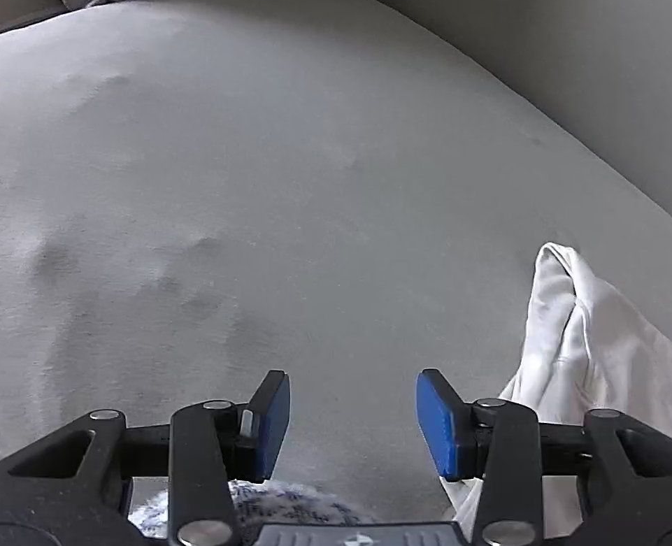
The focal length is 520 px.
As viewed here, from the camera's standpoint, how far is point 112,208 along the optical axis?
0.718 ft

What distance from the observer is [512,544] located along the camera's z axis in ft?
0.187

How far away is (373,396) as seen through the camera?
0.698 feet

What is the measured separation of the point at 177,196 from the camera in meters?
0.243

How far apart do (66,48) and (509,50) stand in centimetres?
50.8

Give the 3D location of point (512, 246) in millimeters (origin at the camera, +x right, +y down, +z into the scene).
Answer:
(121, -18, 343)

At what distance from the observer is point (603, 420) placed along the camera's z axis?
0.090m

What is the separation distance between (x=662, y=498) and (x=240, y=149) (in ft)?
0.900

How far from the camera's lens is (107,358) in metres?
0.175

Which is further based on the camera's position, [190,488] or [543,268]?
[543,268]

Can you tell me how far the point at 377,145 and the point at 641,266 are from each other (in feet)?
0.886

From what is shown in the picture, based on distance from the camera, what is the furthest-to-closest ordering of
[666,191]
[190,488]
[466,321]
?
[666,191]
[466,321]
[190,488]

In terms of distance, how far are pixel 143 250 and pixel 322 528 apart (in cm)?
17.4

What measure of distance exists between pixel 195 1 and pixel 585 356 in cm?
42.3

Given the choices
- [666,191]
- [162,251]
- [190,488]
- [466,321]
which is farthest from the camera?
[666,191]

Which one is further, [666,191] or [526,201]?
[666,191]

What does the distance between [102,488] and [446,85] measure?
48.9 cm

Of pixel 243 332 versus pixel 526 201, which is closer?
pixel 243 332

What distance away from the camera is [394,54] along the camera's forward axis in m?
0.484

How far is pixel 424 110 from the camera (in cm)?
42.6

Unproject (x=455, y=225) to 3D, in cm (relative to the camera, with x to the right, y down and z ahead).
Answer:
(7.8, -3.1, 33.2)

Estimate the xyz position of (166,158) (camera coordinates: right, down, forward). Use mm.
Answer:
(-90, -60, 258)

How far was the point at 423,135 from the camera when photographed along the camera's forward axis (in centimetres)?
39.7
